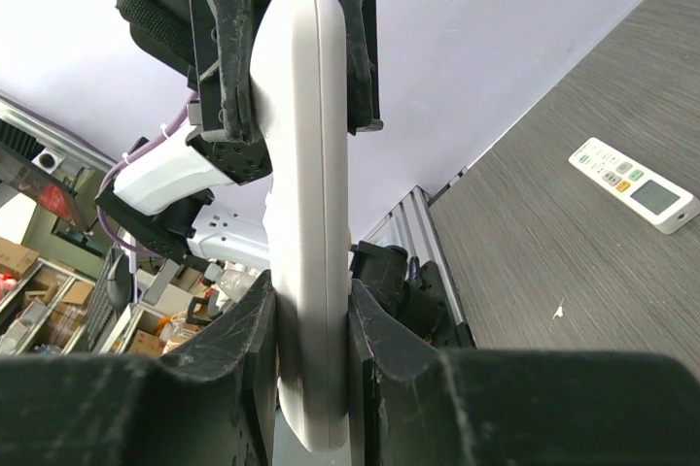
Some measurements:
(1) would 30 cm of forward travel leave the gripper short of the slim white remote
Solution: no
(2) how far left or right do the fingers have to go to be in line with the slim white remote
Use a full sentence.
Solution: I need to move sideways to line up with the slim white remote, and the move is 29.4 cm to the right.
